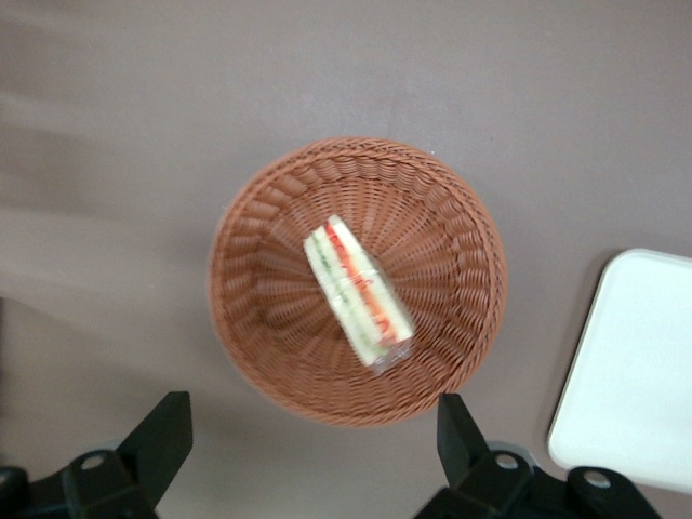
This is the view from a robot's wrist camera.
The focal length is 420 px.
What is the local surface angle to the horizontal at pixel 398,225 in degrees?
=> 13
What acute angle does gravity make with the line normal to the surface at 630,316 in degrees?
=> 0
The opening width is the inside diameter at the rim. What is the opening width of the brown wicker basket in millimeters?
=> 275
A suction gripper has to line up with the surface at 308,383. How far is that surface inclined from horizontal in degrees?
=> 53
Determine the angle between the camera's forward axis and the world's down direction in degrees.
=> 11
